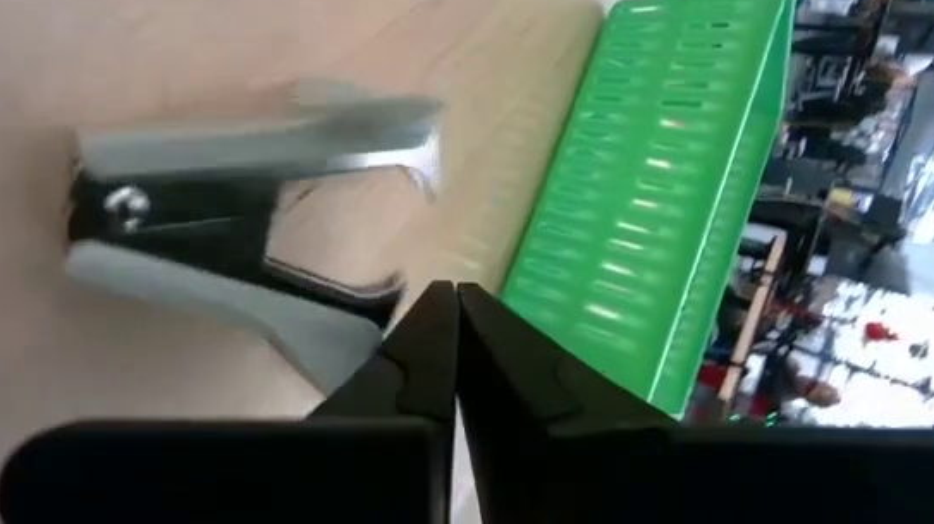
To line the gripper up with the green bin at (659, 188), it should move 6.6 cm to the right and 0.4 cm up.
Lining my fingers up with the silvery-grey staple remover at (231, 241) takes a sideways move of 3.7 cm to the left.
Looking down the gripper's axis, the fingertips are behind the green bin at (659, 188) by 6.7 cm.
